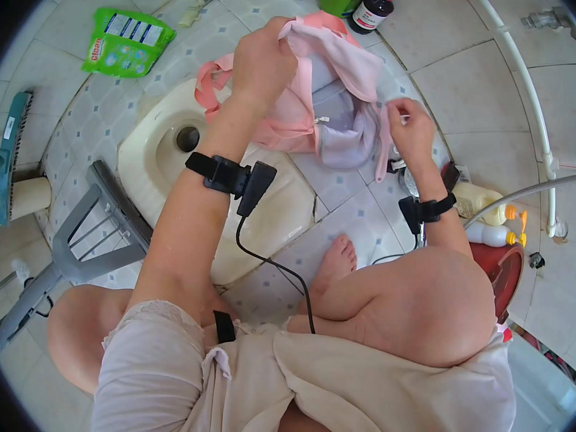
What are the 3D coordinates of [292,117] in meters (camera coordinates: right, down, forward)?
(0.006, -0.163, 0.339)

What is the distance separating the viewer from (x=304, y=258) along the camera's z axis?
0.54 meters

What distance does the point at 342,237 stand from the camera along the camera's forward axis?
53.4cm

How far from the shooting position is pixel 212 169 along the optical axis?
226 millimetres

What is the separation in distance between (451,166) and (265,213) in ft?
1.83

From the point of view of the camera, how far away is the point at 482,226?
446 mm

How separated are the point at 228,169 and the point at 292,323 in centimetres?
30.6

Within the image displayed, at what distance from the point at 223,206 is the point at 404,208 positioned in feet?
1.05

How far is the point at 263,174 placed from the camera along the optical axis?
26.5 centimetres

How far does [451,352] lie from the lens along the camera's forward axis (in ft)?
0.39

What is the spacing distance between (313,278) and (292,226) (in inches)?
5.73

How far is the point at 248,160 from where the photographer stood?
1.568 ft

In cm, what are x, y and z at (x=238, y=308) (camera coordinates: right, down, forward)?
(-13.9, 25.5, 56.5)

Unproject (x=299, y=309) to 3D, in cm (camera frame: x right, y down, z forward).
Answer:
(2.8, 25.9, 57.5)

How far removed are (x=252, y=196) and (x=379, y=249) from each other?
0.44 m

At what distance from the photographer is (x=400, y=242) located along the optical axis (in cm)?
57.0

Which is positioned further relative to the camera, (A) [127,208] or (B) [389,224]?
(B) [389,224]

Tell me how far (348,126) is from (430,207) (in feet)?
0.87

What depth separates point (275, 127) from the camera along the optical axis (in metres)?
0.37
